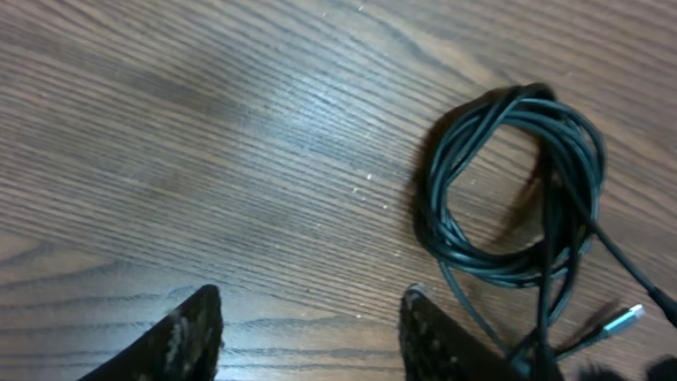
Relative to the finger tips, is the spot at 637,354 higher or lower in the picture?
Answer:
Lower
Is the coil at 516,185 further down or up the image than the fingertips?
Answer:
Up
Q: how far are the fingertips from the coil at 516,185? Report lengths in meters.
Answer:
0.180 m
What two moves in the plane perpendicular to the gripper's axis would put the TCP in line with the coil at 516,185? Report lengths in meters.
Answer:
Right: 0.123 m and down: 0.033 m
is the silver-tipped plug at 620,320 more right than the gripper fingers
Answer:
Yep
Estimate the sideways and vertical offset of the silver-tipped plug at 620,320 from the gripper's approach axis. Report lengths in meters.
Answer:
Right: 0.211 m and down: 0.130 m
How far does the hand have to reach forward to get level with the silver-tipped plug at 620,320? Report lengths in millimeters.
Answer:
114 mm
